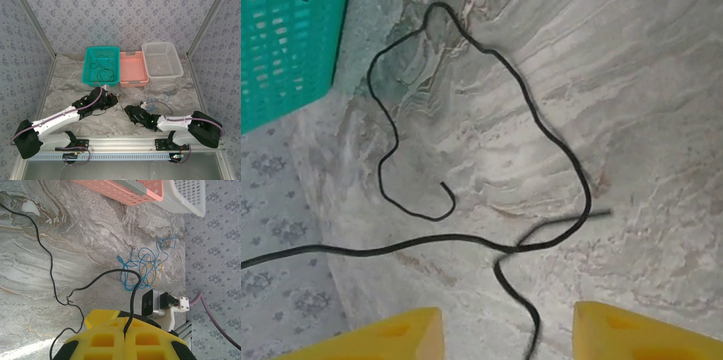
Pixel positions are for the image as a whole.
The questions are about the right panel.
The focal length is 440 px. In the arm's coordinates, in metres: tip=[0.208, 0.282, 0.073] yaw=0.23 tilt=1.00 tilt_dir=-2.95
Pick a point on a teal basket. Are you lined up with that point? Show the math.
Teal basket: pixel (247, 0)
Going straight down, the gripper lands at: (680, 241)
Error right in the image ≈ -0.219 m
Error up in the image ≈ 0.057 m
Image right, in the arm's axes = (cos(yaw), sin(yaw)) = (cos(0.23), sin(0.23)) = (0.974, 0.228)
Image up, in the arm's axes = (-sin(yaw), cos(yaw)) = (-0.228, 0.974)
Move = error right * image right + error up * image up = -0.219 * (0.974, 0.228) + 0.057 * (-0.228, 0.974) = (-0.226, 0.006) m
Goal = tip + move = (0.208, 0.282) + (-0.226, 0.006) = (-0.018, 0.288) m
Distance to move = sqrt((-0.226)^2 + 0.006^2) = 0.226 m
Lined up (within 0.02 m)? 0.226 >= 0.02, so no
